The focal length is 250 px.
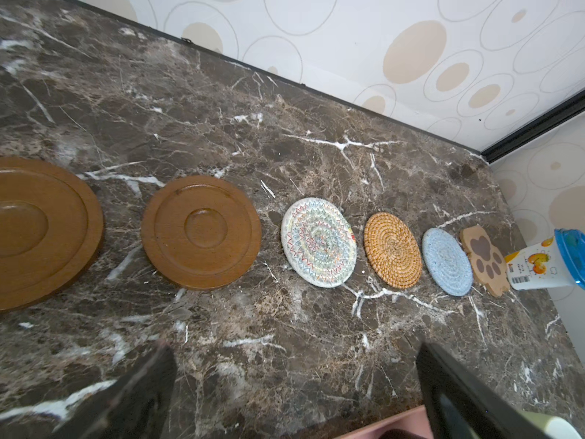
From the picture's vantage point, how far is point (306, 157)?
351 mm

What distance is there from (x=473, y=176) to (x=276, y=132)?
0.50 meters

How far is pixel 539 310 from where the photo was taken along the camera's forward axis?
47.2 centimetres

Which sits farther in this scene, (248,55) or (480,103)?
(480,103)

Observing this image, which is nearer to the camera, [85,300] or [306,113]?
[85,300]

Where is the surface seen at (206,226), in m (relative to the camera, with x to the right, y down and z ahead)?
(-0.084, 0.007, 0.244)

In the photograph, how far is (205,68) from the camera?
0.33 metres

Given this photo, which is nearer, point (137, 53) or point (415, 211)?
point (137, 53)

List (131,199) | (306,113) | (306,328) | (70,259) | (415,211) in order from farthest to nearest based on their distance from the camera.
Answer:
1. (415,211)
2. (306,113)
3. (306,328)
4. (131,199)
5. (70,259)

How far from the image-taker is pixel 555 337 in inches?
18.14

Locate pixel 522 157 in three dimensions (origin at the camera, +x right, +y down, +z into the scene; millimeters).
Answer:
(602, -152, 632)

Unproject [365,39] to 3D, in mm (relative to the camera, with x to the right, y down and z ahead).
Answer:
(120, -274, 400)

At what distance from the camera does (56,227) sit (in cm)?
19.1

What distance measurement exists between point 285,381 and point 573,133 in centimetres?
79.9

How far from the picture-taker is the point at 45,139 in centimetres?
22.0

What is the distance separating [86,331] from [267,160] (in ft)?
0.77

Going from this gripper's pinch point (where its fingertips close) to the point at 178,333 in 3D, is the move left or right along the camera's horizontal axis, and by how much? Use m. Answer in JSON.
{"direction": "left", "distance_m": 0.096}

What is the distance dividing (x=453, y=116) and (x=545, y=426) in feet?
1.82

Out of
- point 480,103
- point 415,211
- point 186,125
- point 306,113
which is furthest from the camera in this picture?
point 480,103

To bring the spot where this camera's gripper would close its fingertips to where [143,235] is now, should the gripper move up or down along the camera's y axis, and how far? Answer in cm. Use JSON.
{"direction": "up", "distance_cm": 3.8}

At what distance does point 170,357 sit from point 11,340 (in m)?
0.16

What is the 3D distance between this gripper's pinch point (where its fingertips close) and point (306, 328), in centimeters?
17.2

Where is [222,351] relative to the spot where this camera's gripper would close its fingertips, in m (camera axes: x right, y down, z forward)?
(-0.062, 0.057, 0.122)

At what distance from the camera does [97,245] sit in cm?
19.7

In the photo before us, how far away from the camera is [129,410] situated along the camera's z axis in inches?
2.78

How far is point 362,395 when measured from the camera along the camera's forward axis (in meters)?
0.26

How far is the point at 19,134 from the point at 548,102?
902 millimetres
